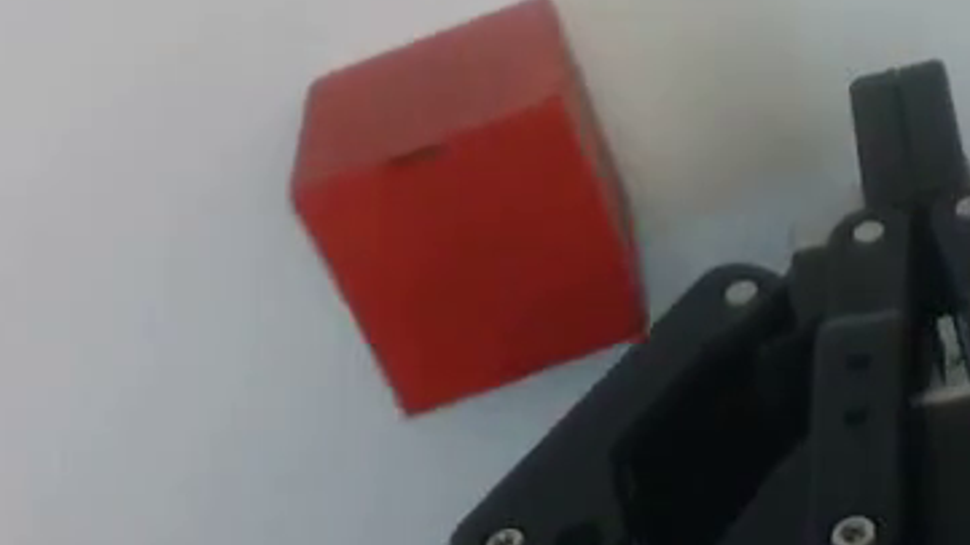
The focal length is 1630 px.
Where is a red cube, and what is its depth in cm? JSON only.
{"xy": [460, 202], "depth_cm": 27.5}
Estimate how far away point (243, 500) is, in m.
0.36
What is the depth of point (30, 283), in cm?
32.5
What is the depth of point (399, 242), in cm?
27.7
